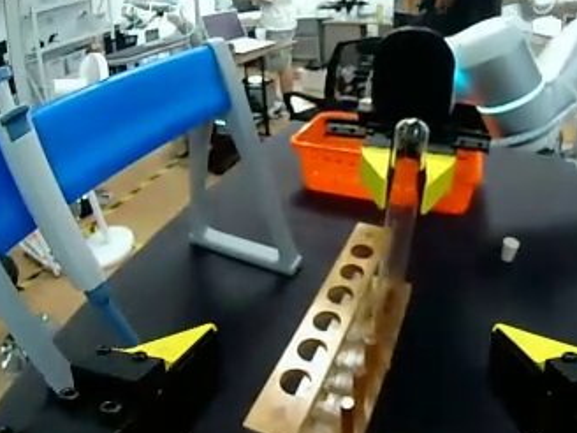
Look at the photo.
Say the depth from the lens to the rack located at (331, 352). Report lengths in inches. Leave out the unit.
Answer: 10.1
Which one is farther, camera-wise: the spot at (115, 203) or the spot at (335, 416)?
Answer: spot at (115, 203)
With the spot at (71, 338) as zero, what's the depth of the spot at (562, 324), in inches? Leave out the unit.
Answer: -2.2
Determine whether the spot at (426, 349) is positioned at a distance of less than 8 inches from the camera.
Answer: no
